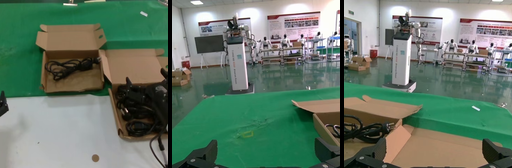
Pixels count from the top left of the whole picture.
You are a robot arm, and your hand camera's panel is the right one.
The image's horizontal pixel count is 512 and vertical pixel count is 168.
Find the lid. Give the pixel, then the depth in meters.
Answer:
[451, 147], 0.395 meters

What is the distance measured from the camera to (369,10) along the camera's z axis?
6.191 metres

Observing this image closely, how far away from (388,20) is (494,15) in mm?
4793

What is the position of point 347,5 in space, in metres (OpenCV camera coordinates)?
(-3.133, -3.081, 5.214)

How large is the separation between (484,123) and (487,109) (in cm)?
15.9

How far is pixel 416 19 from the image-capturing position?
6.281 m

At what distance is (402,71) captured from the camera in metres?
2.562

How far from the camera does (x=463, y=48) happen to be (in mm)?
6289

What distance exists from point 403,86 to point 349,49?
347.4 centimetres

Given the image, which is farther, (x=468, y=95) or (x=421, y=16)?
(x=421, y=16)

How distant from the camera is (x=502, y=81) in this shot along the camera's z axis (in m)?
4.630

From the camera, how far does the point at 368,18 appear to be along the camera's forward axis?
621.4cm

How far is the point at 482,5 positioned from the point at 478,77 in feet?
10.811

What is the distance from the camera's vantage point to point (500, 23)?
5.871m

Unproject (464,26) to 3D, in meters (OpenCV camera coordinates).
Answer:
(1.607, -2.575, 6.131)

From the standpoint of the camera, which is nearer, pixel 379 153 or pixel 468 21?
pixel 379 153

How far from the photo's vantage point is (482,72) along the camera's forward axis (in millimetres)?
5756

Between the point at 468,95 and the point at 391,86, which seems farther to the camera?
the point at 468,95
